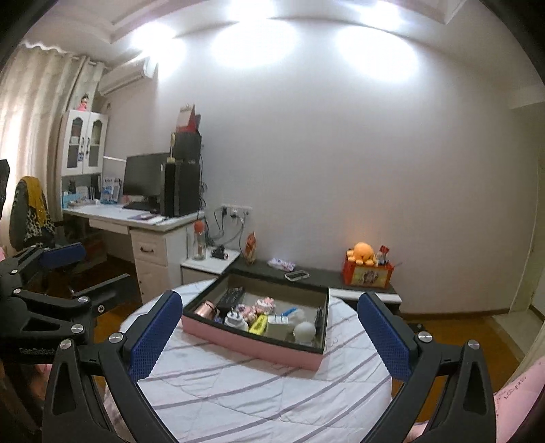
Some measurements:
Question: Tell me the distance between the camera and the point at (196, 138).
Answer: 1.32 m

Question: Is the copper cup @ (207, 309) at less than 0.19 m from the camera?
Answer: No

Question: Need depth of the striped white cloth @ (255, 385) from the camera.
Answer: 0.27 m

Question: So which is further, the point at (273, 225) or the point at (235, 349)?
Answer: The point at (273, 225)

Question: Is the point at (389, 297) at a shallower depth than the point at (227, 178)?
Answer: Yes

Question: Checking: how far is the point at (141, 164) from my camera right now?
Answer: 1.45 m

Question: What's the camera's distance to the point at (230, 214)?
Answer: 1.56 m

